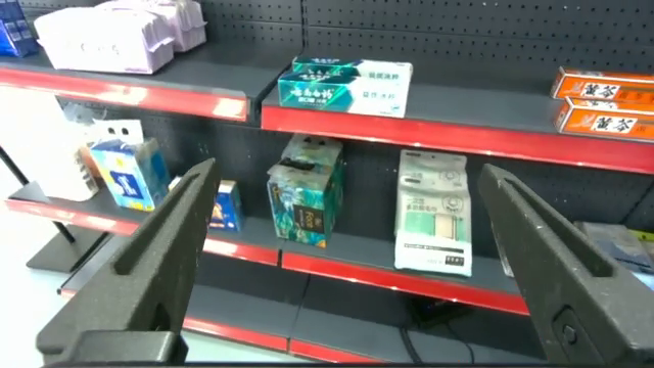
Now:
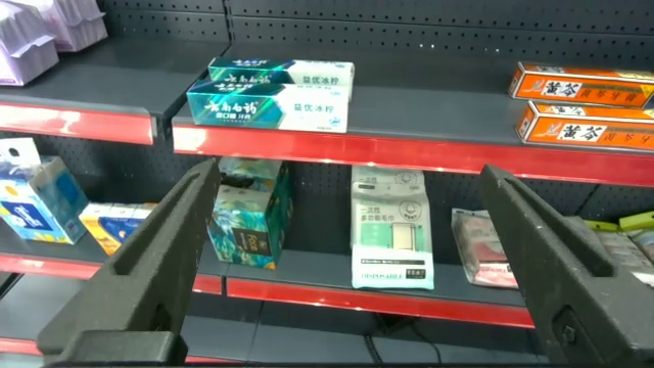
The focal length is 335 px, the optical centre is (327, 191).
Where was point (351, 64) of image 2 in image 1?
[409, 64]
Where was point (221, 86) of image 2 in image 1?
[304, 76]
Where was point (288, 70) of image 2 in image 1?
[357, 67]
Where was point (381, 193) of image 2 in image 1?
[426, 187]
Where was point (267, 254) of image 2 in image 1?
[320, 231]
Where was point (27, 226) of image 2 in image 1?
[124, 194]
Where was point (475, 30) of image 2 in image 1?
[522, 41]
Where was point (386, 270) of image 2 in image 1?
[427, 255]
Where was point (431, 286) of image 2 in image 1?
[469, 273]
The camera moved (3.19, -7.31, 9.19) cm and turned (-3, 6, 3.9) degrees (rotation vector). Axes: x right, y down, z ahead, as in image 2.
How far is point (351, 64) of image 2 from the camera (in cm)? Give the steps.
Match in image 1: (409, 64)
Lens distortion: small
With the camera's turn undone = (409, 64) rotated by (3, -6, -3.9) degrees = (365, 42)
Parallax in y = 42 - 64 = -22 px
Pixels from centre = 42 - 191 = -149 px
Depth = (focal length * move down - pixels from centre * move ahead) / parallax = (335 * (-7.31) - (-149) * 9.19) / (-22) = (-2448.85 - (-1369.31)) / (-22) = -1079.54 / (-22) = 49.1 cm
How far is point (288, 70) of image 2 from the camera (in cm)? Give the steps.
Match in image 1: (357, 67)
Lens distortion: small
With the camera's turn undone = (357, 67) rotated by (3, -6, -3.9) degrees = (313, 46)
Parallax in x = 313 - 288 = 25 px
Pixels from centre = 313 - 327 = -14 px
Depth = (focal length * move right - pixels from centre * move ahead) / parallax = (335 * 3.19 - (-14) * 9.19) / 25 = (1068.65 - (-128.66)) / 25 = 1197.31 / 25 = 47.9 cm
